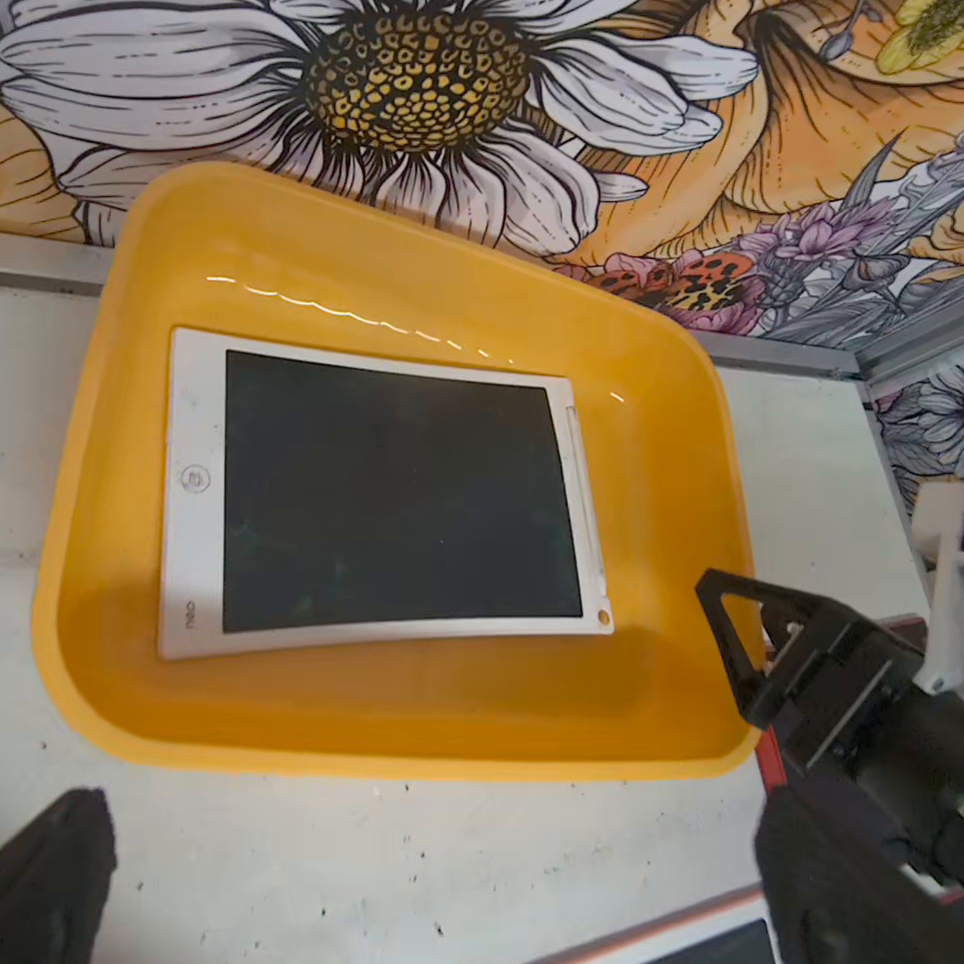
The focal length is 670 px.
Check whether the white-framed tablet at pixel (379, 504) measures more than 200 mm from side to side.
No
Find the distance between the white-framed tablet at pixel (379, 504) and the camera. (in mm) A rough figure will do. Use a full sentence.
The white-framed tablet at pixel (379, 504) lies at roughly 360 mm from the camera.
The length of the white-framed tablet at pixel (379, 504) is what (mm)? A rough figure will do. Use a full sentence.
The longest visible dimension of the white-framed tablet at pixel (379, 504) is 245 mm.
